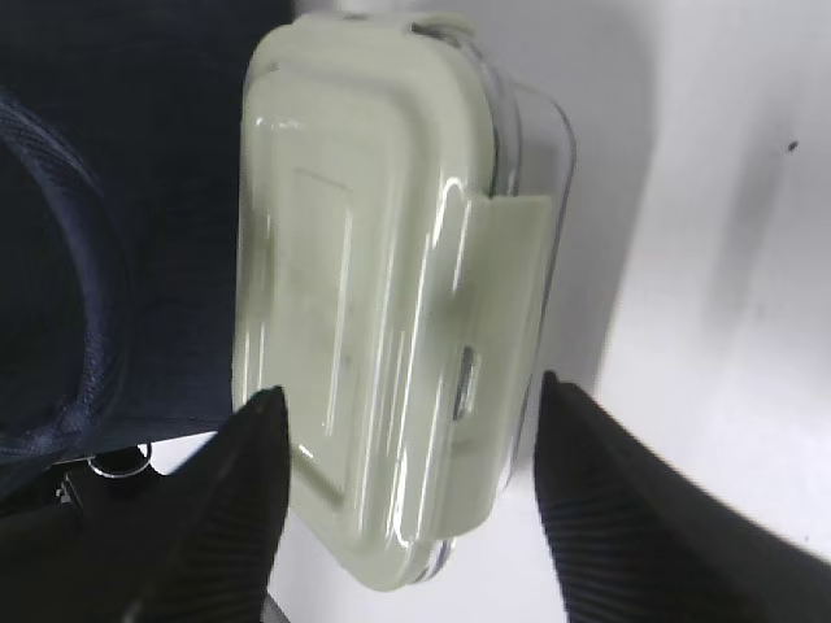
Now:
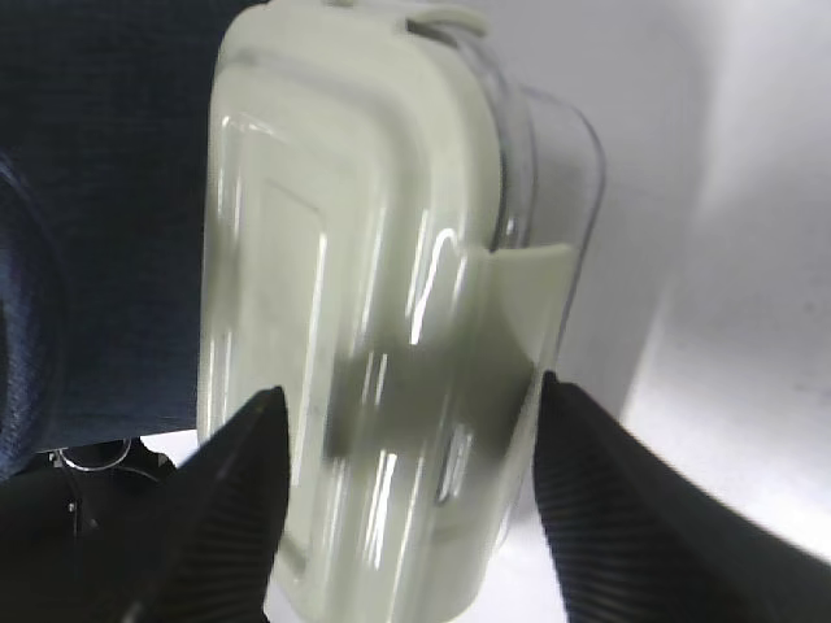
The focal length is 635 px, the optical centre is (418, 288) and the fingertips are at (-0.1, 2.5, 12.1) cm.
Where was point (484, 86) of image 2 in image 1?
[479, 72]
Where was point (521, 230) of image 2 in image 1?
[511, 182]
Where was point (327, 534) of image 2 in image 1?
[363, 460]
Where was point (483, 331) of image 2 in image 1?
[487, 265]
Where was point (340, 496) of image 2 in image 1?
[373, 424]
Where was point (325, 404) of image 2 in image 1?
[356, 351]
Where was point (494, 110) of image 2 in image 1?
[487, 90]
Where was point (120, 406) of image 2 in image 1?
[149, 408]
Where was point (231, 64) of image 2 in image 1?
[262, 75]
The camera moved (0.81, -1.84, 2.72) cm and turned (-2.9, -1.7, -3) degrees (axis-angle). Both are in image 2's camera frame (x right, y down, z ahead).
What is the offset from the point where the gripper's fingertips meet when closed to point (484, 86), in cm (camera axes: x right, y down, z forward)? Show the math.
Same point in image 1: (479, 72)
Lens distortion: small
Corrected for the turn = (479, 72) rotated by (2.9, 1.7, 3) degrees = (512, 39)
Parallax in y = 39 - 86 = -47 px
Pixels from centre = 39 - 288 = -249 px
Depth = (focal length × move down - pixels from centre × move ahead) / parallax = (635 × (-1.84) - (-249) × 2.72) / (-47) = (-1168.4 - (-677.28)) / (-47) = -491.12 / (-47) = 10.4 cm
Right of the camera = (x - centre x) × depth / focal length = (484 - 418) × 10.4 / 635 = 1.1 cm
Down from the camera = (y - centre y) × depth / focal length = (86 - 288) × 10.4 / 635 = -3.3 cm
From the fingertips = (right, down, depth) - fingertips = (1.1, -3.3, 10.4) - (-0.1, 2.5, 12.1) = (1.2, -5.8, -1.7) cm
If I closed now, would that point be between the fingertips? no
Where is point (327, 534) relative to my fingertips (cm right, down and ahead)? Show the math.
Same point in image 1: (363, 460)
Lens distortion: small
Corrected for the turn = (363, 460) rotated by (2.9, 1.7, 3) degrees = (375, 423)
Parallax in y = 423 - 534 = -111 px
Pixels from centre = 423 - 288 = 135 px
Depth = (focal length × move down - pixels from centre × move ahead) / parallax = (635 × (-1.84) - 135 × 2.72) / (-111) = (-1168.4 - 367.2) / (-111) = -1535.6 / (-111) = 13.8 cm
Right of the camera = (x - centre x) × depth / focal length = (327 - 418) × 13.8 / 635 = -2.0 cm
Down from the camera = (y - centre y) × depth / focal length = (534 - 288) × 13.8 / 635 = 5.3 cm
From the fingertips = (right, down, depth) - fingertips = (-2.0, 5.3, 13.8) - (-0.1, 2.5, 12.1) = (-1.9, 2.8, 1.7) cm
If I closed now, would that point be between the fingertips? no
